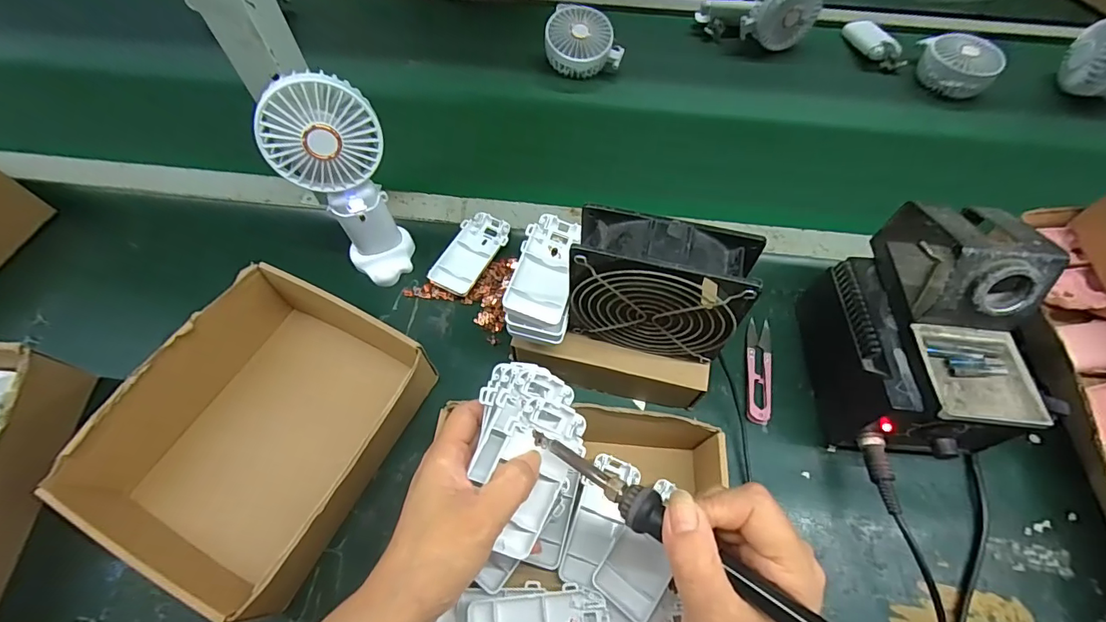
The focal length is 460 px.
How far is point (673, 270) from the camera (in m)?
0.316
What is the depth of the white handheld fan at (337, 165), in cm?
40.4
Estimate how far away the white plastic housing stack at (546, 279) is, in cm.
37.1
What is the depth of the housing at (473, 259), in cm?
47.7
